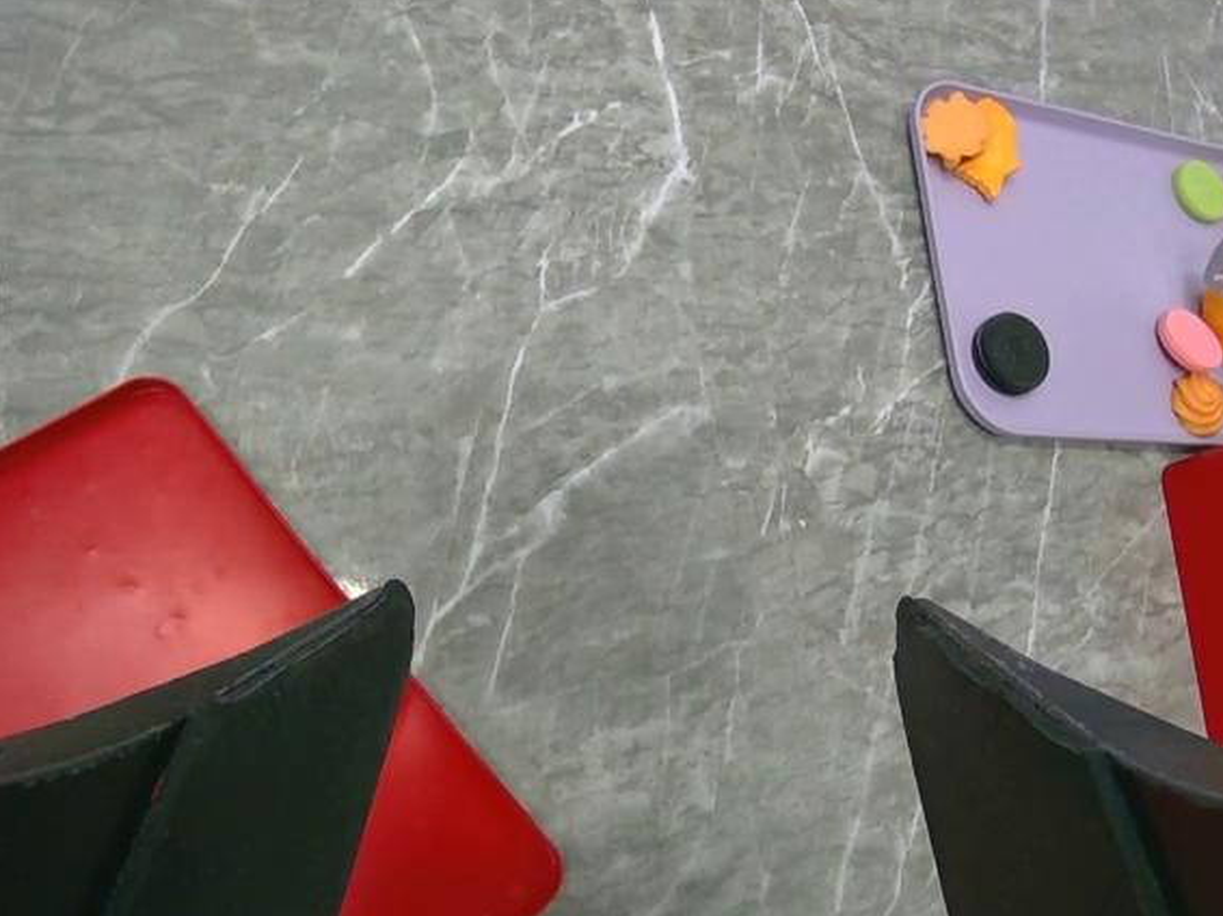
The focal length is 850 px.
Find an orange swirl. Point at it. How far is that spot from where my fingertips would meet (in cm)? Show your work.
Where the fingertips would meet: at (650, 612), depth ≈ 14.9 cm
Orange swirl: at (1202, 407), depth ≈ 50.2 cm
Ahead = object depth - fingertip depth = 50.2 - 14.9 = 35.3 cm
Right of the fingertips ≈ 31.7 cm
Down from the fingertips ≈ -8.0 cm
Total distance = √(ahead² + right² + down²) = √(35.3² + 31.7² + (-8.0)²) = 48.1 cm
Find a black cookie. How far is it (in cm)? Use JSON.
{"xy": [1012, 344], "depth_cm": 45.7}
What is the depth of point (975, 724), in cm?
10.8
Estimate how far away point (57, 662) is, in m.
0.285
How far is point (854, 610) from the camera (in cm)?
40.2
